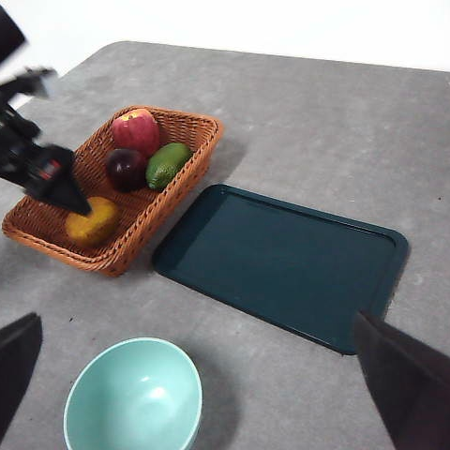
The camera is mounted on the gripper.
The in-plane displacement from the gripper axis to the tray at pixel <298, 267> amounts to 0.11 meters right and 0.15 meters down.
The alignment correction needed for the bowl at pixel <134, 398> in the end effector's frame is 0.06 meters left and 0.23 meters down.
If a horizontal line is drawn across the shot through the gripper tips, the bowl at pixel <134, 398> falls below it.
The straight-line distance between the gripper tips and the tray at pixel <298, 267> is 0.37 meters.
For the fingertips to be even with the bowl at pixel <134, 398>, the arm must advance 0.21 meters.
